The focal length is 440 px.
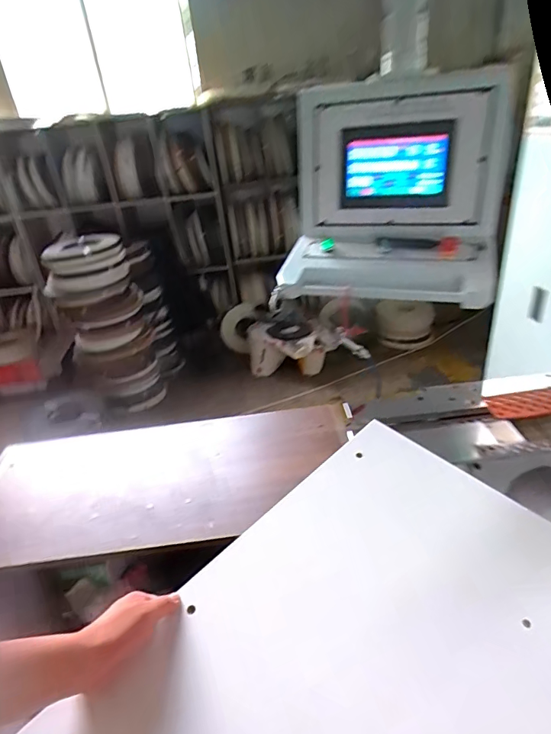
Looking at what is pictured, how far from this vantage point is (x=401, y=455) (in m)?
0.759

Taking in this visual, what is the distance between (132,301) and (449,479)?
2.301m

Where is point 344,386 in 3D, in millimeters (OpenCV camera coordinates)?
(456, 129, 2908)

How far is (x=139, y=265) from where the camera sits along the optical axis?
2627 millimetres

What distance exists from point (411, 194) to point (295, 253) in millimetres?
319

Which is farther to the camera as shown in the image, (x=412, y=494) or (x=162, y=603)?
(x=412, y=494)

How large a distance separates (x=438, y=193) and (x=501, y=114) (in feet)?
0.649

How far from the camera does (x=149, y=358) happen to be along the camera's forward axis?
2805 millimetres

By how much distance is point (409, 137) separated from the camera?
107.0 cm

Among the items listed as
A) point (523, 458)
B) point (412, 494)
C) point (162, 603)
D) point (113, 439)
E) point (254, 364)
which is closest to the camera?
point (162, 603)

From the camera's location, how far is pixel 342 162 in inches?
44.59

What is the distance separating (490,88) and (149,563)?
4.553 feet

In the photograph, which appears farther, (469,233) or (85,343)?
(85,343)

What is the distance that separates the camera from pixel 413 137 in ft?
3.511

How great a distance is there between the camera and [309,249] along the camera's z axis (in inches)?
45.46

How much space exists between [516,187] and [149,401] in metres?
2.204

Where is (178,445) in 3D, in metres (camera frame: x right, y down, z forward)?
(-0.218, 0.177, 0.993)

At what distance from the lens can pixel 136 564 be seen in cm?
115.2

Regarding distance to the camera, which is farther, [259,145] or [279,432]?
[259,145]

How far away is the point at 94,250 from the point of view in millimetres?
2371

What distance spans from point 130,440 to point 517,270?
129.2cm

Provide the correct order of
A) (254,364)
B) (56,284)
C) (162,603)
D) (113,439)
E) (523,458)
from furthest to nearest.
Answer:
(254,364), (56,284), (113,439), (523,458), (162,603)

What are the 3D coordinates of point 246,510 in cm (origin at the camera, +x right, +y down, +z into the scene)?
(-5.4, 26.6, 81.5)
